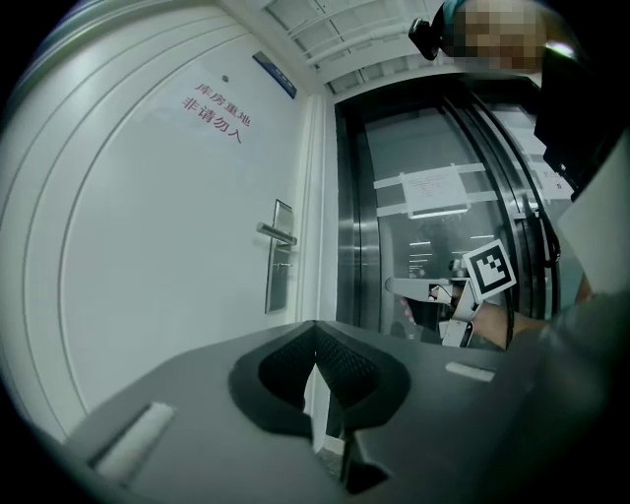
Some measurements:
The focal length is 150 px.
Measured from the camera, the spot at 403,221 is 27.1 in away.
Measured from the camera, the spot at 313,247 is 19.8 in away.
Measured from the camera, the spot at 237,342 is 2.8 in away.
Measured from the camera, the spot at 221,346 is 2.5 in away.
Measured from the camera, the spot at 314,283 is 19.1 in away.
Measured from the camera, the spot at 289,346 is 3.0 in away.
